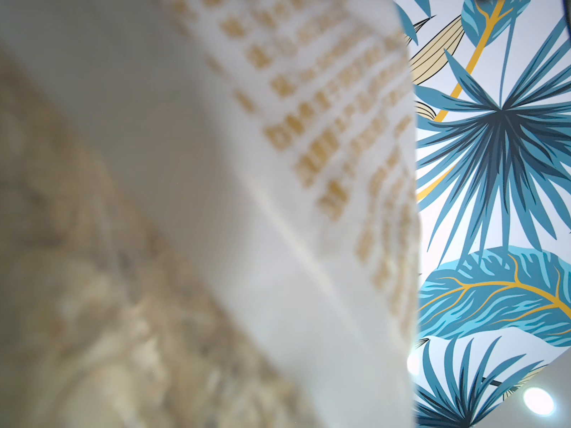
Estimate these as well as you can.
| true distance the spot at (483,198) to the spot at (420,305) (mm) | 260 |
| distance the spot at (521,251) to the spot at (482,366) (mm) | 280 |
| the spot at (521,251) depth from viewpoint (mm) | 569 |
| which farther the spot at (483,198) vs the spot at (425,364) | spot at (425,364) |
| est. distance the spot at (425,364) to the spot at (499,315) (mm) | 200 |
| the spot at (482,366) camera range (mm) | 631 |
